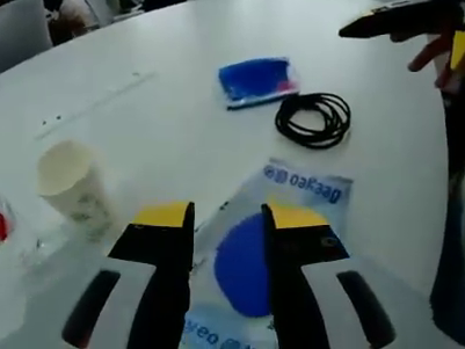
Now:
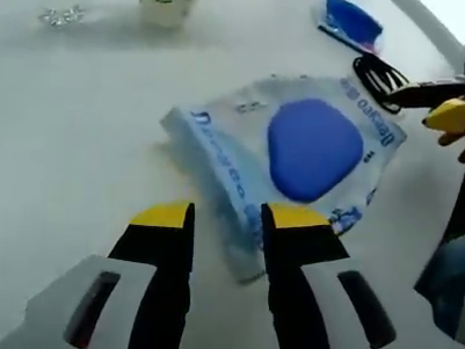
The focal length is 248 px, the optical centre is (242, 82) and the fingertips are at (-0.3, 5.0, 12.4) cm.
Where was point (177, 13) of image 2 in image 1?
[100, 217]
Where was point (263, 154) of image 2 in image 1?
[222, 298]
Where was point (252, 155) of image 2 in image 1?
[213, 305]
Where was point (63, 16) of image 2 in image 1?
[34, 255]
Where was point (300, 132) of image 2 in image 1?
[240, 263]
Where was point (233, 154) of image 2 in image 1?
[199, 315]
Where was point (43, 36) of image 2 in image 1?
[32, 279]
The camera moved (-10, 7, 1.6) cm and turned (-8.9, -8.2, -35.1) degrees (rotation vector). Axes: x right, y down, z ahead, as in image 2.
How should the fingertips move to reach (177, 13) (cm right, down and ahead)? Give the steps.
Same point in image 1: (100, 217)
Lens distortion: too large to triangulate
Depth by eye ≈ 21.1 cm
Right of the camera ≈ -5.8 cm
Down from the camera ≈ -6.2 cm
From the fingertips = (right, down, depth) - fingertips = (-5.8, -6.2, 21.1) - (-0.3, 5.0, 12.4) = (-5.5, -11.2, 8.7) cm
Between the fingers? no
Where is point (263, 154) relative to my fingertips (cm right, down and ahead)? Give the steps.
Same point in image 1: (222, 298)
Lens distortion: too large to triangulate
Depth by eye ≈ 15.9 cm
Right of the camera ≈ 1.4 cm
Down from the camera ≈ 4.8 cm
From the fingertips = (right, down, depth) - fingertips = (1.4, 4.8, 15.9) - (-0.3, 5.0, 12.4) = (1.7, -0.2, 3.5) cm
Between the fingers? no
